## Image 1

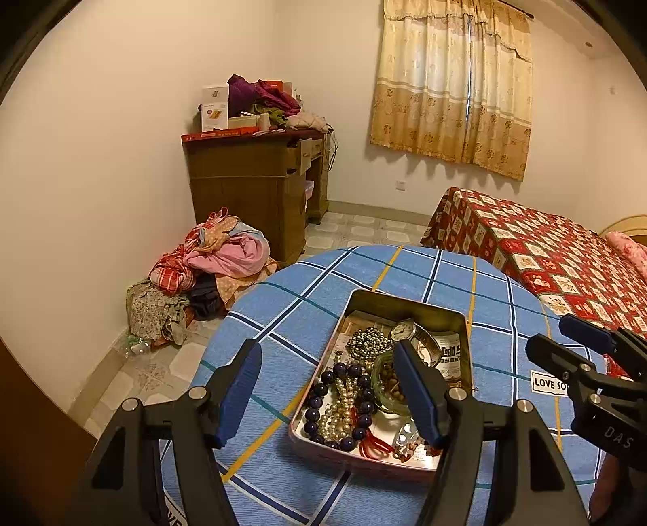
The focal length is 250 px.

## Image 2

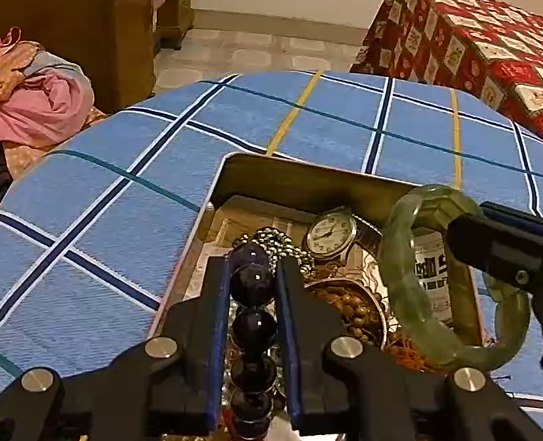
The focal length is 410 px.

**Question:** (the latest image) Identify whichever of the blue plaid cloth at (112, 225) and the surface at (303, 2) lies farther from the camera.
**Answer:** The surface at (303, 2) lies farther out.

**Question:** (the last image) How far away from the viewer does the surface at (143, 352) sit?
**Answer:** The depth is 0.080 metres.

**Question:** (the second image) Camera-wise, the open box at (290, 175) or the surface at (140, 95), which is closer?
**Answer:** Should be the open box at (290, 175).

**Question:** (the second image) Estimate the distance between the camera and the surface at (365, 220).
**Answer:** Roughly 0.266 metres.

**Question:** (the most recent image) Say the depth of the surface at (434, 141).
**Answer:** Maybe 0.356 metres.

